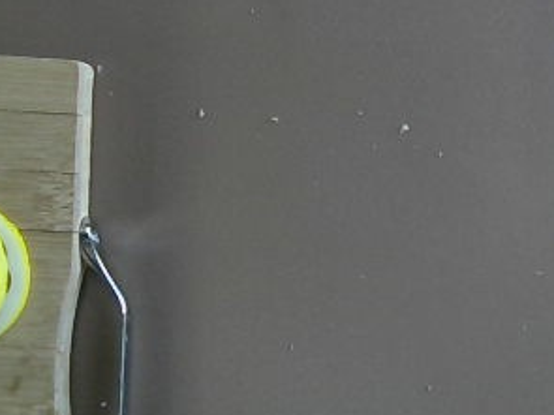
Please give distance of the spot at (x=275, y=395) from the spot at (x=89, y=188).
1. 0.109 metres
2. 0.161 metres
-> 1
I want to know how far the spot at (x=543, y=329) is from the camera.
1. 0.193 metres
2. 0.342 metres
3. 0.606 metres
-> 2
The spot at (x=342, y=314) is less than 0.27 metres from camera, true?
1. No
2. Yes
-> 1
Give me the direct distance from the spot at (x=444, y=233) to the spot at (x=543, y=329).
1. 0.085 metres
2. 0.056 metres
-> 2
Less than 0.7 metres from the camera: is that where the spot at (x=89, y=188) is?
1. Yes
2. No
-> 1
